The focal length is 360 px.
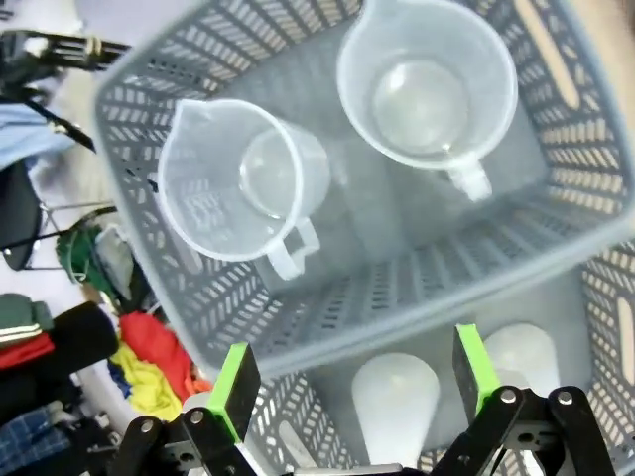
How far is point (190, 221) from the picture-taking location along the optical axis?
0.234 m

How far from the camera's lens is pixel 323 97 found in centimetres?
29.0

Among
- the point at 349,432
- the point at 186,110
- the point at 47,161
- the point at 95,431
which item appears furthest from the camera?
the point at 95,431

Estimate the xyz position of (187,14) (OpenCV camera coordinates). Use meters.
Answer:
(-0.082, -0.142, 0.182)

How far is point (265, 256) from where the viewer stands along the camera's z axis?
333 millimetres

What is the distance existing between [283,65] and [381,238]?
17.4cm

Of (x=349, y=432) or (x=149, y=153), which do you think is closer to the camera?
(x=149, y=153)

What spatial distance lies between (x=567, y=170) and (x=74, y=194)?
192.9 centimetres

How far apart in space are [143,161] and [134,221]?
5.5cm

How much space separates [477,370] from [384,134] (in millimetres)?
225

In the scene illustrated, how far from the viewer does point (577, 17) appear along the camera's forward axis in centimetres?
13.2

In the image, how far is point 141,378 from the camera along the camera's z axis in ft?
4.019

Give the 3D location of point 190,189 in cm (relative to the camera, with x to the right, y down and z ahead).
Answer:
(-9.4, -3.9, 24.9)

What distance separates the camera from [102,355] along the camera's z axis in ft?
3.615

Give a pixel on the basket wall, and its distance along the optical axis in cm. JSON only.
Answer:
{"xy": [397, 298], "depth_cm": 21.6}

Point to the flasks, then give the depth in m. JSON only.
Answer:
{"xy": [396, 398], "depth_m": 0.271}

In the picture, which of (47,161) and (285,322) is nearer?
(285,322)

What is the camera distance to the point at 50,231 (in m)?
1.449

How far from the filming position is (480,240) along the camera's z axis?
9.59 inches
